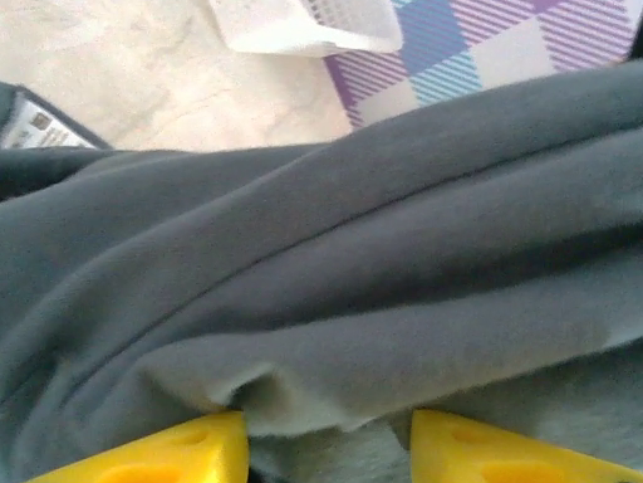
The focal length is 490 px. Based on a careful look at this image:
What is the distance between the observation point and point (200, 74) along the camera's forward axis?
0.44 metres

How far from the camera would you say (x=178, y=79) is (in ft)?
1.36

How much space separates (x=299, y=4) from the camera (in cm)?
40.1

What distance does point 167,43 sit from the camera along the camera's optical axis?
1.364 ft

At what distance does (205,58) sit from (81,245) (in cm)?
38.8

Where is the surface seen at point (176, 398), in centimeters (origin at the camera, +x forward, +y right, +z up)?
(8.3, -2.5, -2.7)

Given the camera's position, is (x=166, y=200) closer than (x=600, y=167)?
No

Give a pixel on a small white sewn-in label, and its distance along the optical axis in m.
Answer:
(45, 132), 0.261 m

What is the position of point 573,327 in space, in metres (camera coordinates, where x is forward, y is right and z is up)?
(0.065, 0.034, -0.012)

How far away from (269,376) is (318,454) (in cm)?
2.4

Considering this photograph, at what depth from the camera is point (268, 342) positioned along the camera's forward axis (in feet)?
0.25

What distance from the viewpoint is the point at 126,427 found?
8.8cm

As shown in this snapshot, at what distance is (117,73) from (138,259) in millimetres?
320

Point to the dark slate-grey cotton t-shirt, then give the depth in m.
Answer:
(432,235), 0.071 m

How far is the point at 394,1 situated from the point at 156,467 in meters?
0.70

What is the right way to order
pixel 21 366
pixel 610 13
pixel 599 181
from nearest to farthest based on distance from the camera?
1. pixel 599 181
2. pixel 21 366
3. pixel 610 13

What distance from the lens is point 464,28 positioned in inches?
25.27

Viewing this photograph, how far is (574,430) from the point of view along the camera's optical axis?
0.271 ft

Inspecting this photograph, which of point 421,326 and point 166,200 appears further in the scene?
point 166,200
